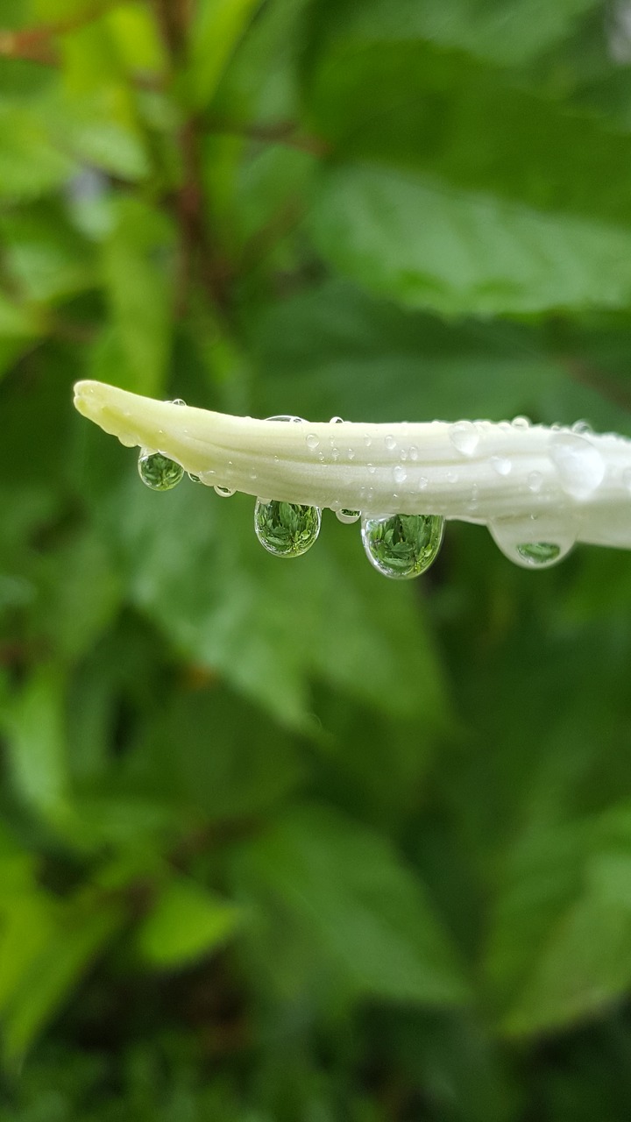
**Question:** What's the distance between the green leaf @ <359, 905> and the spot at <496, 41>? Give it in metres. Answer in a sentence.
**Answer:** The actual distance between the green leaf @ <359, 905> and the spot at <496, 41> is close to 0.165 m.

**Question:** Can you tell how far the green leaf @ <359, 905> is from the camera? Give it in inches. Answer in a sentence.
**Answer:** Seen from the camera, the green leaf @ <359, 905> lies at a depth of 9.5 in.

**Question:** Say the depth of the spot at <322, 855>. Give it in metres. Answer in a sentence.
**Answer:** From where the picture was taken, the spot at <322, 855> is about 0.248 m away.

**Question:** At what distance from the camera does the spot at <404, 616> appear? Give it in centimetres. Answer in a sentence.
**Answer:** The distance between the lens and the spot at <404, 616> is 20.5 cm.

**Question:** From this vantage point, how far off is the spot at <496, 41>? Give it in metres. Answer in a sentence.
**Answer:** The distance from the camera to the spot at <496, 41> is 0.229 m.

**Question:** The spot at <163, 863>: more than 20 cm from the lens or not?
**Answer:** Yes.

